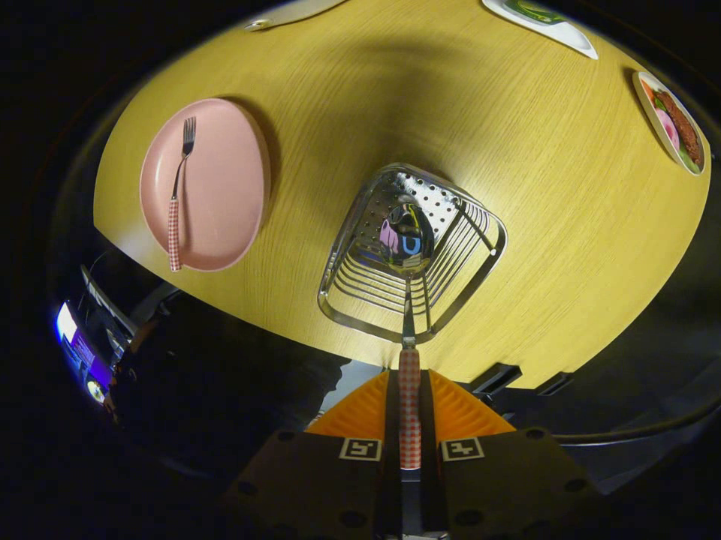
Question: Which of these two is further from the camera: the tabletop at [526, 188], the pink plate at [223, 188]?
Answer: the pink plate

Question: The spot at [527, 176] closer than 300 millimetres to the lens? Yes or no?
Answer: yes

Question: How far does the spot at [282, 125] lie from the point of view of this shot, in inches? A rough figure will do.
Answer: 7 inches

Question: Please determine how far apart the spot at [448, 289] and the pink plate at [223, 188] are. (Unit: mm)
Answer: 264 millimetres

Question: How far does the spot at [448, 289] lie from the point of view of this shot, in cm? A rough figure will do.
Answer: 23 centimetres

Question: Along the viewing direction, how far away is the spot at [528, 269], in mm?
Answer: 206 millimetres

